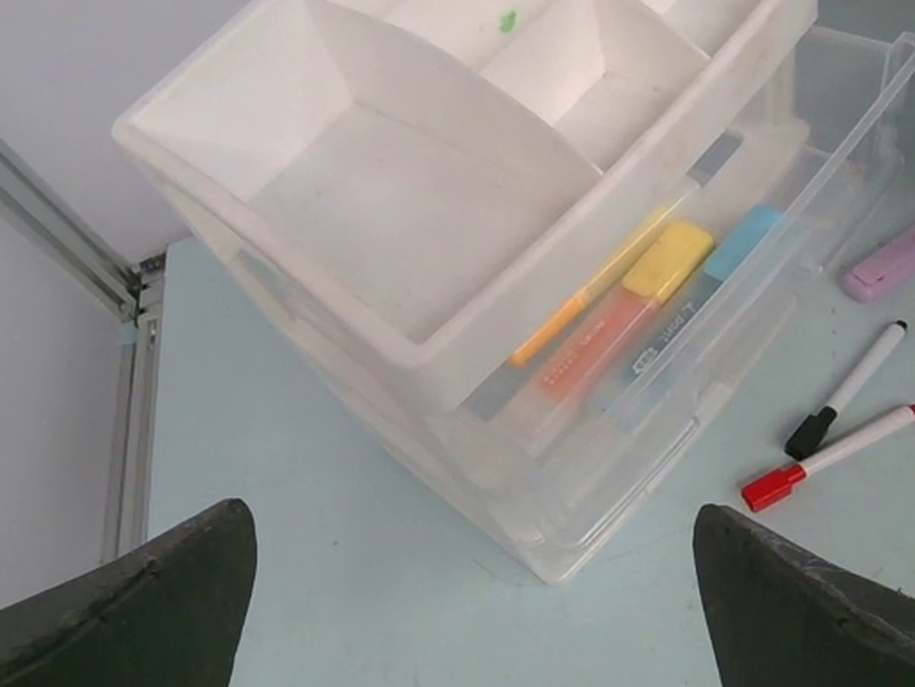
1. how much left or right till im lined up with the white organiser at (x=412, y=150)
Tell me briefly.
Something like 2.5 centimeters left.
2. how much left or right till im lined up with the blue highlighter
Tell me briefly.
Something like 9.0 centimeters right.
3. How far off is the blue highlighter from whoever took this picture? Tell me briefly.
The depth is 32.1 centimeters.
4. How far forward along the tool axis does the white organiser at (x=412, y=150) sit relative to the gripper's fingertips? Tell me briefly.
22.1 centimeters from the fingertips.
